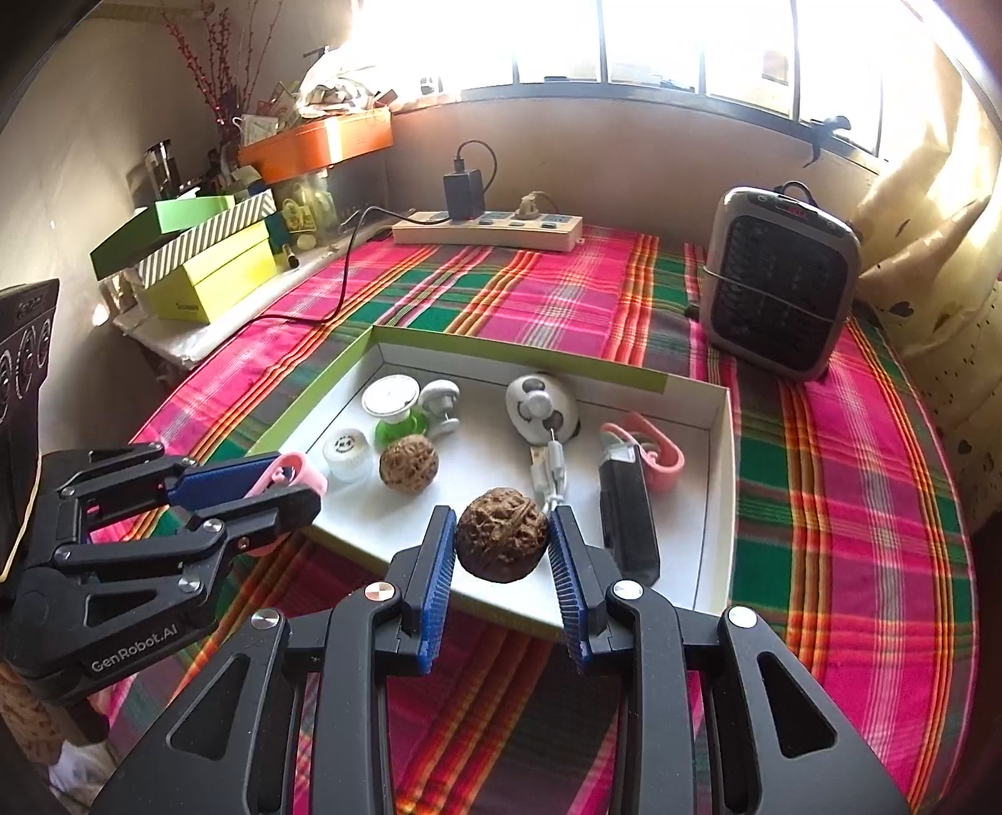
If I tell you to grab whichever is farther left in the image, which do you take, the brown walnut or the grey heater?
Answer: the brown walnut
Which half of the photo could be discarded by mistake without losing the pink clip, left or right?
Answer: left
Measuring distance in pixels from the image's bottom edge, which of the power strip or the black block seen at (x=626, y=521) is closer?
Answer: the black block
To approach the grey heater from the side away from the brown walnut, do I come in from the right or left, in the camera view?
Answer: right
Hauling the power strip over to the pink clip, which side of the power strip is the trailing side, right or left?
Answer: left
